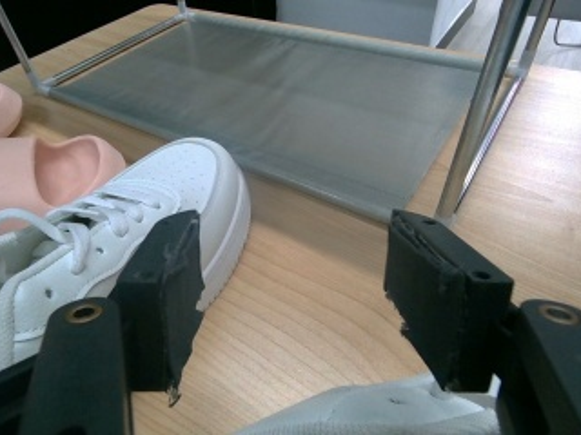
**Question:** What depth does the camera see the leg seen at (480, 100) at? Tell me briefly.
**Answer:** 0.193 m or so.

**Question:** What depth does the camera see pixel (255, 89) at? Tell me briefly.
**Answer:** 0.426 m or so.

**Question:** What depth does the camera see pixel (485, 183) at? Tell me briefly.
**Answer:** 0.308 m or so.

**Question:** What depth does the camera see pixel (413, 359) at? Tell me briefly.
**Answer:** 0.216 m or so.

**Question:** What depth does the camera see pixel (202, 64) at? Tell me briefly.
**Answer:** 0.477 m or so.

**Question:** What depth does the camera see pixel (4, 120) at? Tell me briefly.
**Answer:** 0.380 m or so.

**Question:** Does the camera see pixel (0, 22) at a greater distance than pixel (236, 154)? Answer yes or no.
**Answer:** Yes

